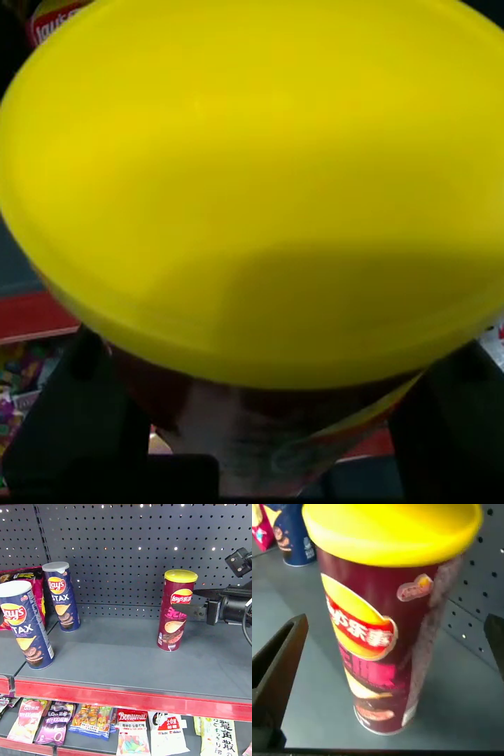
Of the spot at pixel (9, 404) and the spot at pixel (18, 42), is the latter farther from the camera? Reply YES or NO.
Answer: NO
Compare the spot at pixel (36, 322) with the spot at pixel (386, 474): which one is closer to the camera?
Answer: spot at pixel (36, 322)
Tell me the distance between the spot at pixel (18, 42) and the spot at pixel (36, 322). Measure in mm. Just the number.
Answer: 316
